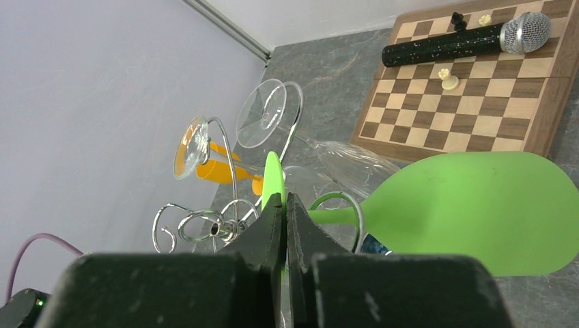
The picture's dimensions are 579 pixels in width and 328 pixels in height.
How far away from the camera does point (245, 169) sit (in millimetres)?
713

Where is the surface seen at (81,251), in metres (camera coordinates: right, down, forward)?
(-0.522, 0.217, 0.739)

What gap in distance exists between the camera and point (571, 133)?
364 millimetres

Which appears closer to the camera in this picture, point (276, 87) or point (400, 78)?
point (276, 87)

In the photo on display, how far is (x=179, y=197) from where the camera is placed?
88.5 cm

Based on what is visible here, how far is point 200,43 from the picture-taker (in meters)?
0.848

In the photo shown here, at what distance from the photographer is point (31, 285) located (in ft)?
2.244

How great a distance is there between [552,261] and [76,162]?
33.49 inches

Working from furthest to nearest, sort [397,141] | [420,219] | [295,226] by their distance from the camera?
[397,141]
[420,219]
[295,226]

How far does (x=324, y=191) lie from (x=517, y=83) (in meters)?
0.355

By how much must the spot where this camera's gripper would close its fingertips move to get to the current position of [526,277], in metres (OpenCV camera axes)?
(0.286, 0.118, 0.200)

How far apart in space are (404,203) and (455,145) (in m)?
0.333

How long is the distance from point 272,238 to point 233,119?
90.8cm

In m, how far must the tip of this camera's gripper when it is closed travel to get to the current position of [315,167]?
0.498

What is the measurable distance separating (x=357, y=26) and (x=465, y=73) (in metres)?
0.313

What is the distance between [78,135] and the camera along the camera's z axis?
697 mm

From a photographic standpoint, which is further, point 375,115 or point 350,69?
point 350,69

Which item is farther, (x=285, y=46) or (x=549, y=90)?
(x=285, y=46)

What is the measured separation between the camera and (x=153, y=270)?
3.3 centimetres

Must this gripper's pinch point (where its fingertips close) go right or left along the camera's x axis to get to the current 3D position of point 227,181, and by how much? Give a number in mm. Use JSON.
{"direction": "left", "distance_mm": 136}

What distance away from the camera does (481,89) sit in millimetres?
430

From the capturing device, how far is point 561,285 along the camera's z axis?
32.8 centimetres

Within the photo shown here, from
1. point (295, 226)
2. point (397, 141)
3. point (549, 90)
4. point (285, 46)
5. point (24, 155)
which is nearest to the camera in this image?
point (295, 226)

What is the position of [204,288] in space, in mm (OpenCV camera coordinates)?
(-9, 13, 32)

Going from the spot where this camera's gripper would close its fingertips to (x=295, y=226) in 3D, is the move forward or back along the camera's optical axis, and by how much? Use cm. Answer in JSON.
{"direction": "back", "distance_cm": 5.2}

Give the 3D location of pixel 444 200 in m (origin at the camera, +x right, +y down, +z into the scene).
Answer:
(0.081, 0.018, 0.152)

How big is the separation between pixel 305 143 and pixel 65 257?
652mm
